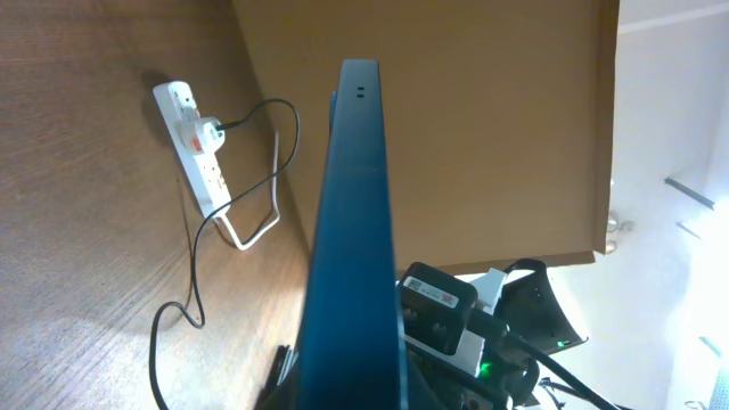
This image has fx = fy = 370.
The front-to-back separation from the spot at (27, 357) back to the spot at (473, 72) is 545 millimeters.
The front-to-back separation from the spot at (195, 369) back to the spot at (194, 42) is 130 millimeters.
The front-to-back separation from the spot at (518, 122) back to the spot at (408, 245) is 159 millimeters.
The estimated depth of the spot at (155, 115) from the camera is 499 millimeters.
